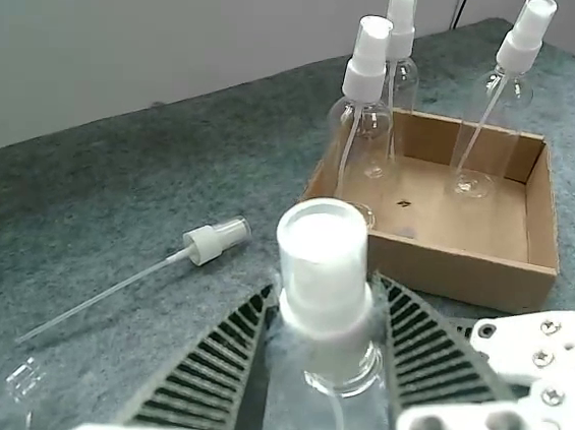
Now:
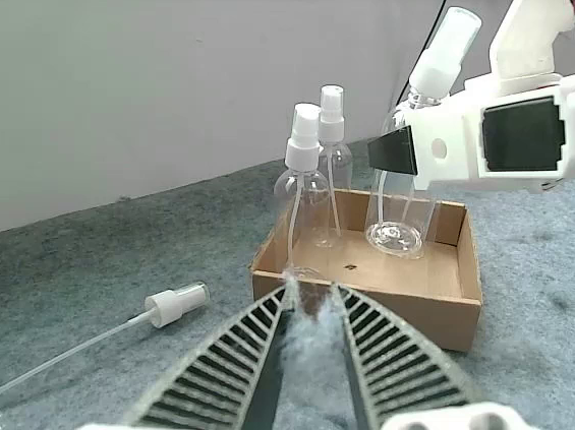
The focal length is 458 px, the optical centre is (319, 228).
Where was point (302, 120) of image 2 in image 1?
[368, 38]
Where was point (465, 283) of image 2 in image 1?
[534, 236]
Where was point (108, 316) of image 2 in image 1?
[146, 247]
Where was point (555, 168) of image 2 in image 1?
out of view
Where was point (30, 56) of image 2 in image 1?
out of view
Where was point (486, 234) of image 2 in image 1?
[561, 169]
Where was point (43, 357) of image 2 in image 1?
[82, 291]
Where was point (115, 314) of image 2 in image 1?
[153, 245]
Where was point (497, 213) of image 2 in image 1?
[574, 142]
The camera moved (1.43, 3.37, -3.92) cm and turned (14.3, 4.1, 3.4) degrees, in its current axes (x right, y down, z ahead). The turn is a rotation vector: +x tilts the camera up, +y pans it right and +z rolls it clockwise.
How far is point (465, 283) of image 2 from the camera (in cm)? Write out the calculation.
Same point in image 1: (534, 236)
Lens distortion: small
Corrected for the turn = (534, 236) rotated by (-14.3, -4.1, -3.4) degrees = (505, 339)
Shift in y = 339 - 283 = 56 px
Pixels from centre = 339 - 228 = 111 px
Depth = (focal length · move down - pixels from centre · move ahead) / shift = (458 · 3.37 - 111 · (-3.92)) / 56 = (1543.46 - (-435.12)) / 56 = 1978.58 / 56 = 35.3 cm
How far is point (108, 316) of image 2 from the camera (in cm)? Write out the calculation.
Same point in image 1: (146, 247)
Lens distortion: small
Corrected for the turn = (146, 247) rotated by (-14.3, -4.1, -3.4) degrees = (103, 380)
Shift in y = 380 - 316 = 64 px
Pixels from centre = 380 - 228 = 152 px
Depth = (focal length · move down - pixels from centre · move ahead) / shift = (458 · 3.37 - 152 · (-3.92)) / 64 = (1543.46 - (-595.84)) / 64 = 2139.3 / 64 = 33.4 cm
